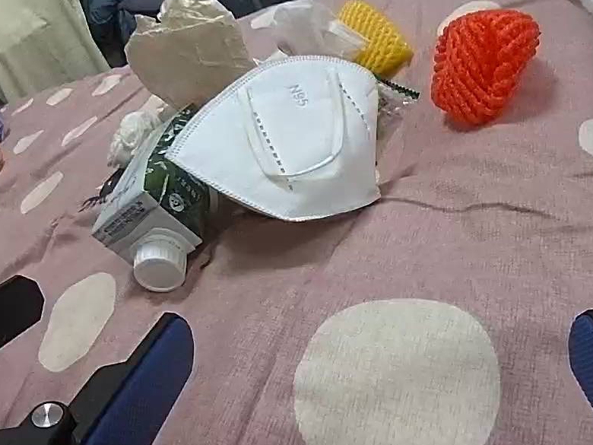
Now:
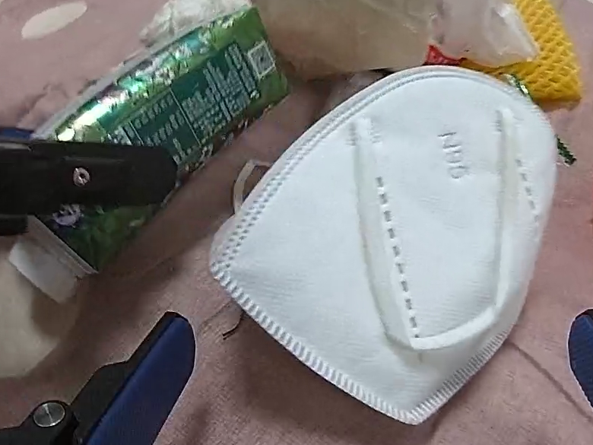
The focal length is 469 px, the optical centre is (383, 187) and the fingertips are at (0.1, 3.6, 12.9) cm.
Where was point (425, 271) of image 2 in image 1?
[289, 148]
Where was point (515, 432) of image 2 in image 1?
[390, 234]
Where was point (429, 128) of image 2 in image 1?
[282, 86]
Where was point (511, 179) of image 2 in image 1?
[339, 98]
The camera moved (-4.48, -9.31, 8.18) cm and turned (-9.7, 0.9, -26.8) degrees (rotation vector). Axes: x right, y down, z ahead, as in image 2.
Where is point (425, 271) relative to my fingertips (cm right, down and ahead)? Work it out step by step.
Match in image 1: (289, 148)
Lens distortion: small
Corrected for the turn = (289, 148) rotated by (9.7, -0.9, 26.8) degrees = (326, 27)
Shift in y = 27 - 271 = -244 px
Pixels from centre = 27 - 187 = -160 px
Depth = (focal length × move down - pixels from centre × move ahead) / shift = (469 × (-9.31) - (-160) × 8.18) / (-244) = (-4366.39 - (-1308.8)) / (-244) = -3057.59 / (-244) = 12.5 cm
Right of the camera = (x - centre x) × depth / focal length = (425 - 383) × 12.5 / 469 = 1.1 cm
Down from the camera = (y - centre y) × depth / focal length = (271 - 187) × 12.5 / 469 = 2.2 cm
Offset = (right, down, depth) - fingertips = (1.1, 2.2, 12.5) - (0.1, 3.6, 12.9) = (1.0, -1.4, -0.4) cm
If I closed now, would that point be between the fingertips? maybe
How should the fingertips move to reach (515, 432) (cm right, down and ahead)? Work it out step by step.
Match in image 1: (390, 234)
Lens distortion: too large to triangulate
Estimated depth ≈ 12.9 cm
Right of the camera ≈ 4.2 cm
Down from the camera ≈ 7.7 cm
Offset = (right, down, depth) - fingertips = (4.2, 7.7, 12.9) - (0.1, 3.6, 12.9) = (4.1, 4.1, 0.0) cm
If I closed now, would that point be between the fingertips? no
